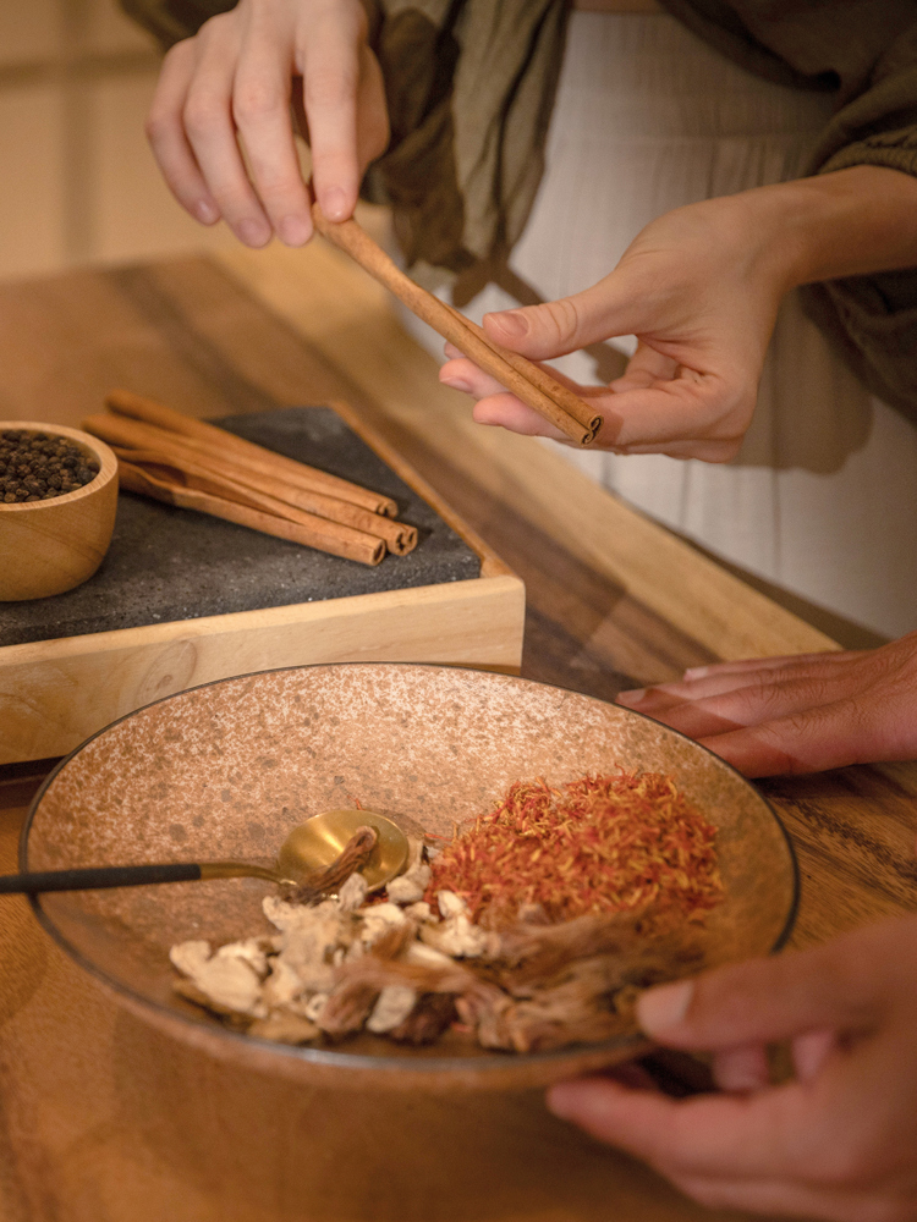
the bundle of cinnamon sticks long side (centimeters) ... 14.2
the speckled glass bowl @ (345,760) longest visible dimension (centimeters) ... 24.8
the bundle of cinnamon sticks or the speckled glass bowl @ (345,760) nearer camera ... speckled glass bowl
